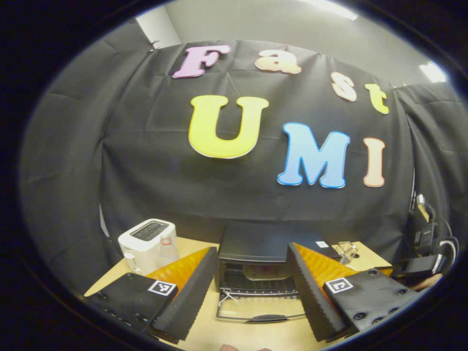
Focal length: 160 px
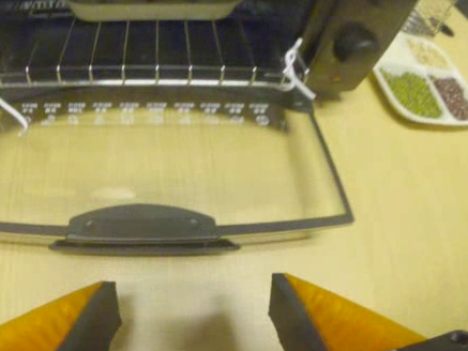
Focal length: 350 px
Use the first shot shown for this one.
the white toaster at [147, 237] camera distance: 42.4 cm
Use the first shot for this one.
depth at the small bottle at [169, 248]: 36.3 cm
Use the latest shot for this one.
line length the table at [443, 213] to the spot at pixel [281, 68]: 22.1 cm
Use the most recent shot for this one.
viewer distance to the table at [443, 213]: 28.9 cm
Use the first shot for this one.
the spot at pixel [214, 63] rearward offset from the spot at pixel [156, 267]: 29.2 cm
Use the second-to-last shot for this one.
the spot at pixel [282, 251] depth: 37.3 cm
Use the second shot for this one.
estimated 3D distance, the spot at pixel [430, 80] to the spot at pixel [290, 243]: 30.2 cm
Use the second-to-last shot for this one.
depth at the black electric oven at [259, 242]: 43.1 cm
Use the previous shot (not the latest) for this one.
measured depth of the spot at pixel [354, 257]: 49.7 cm
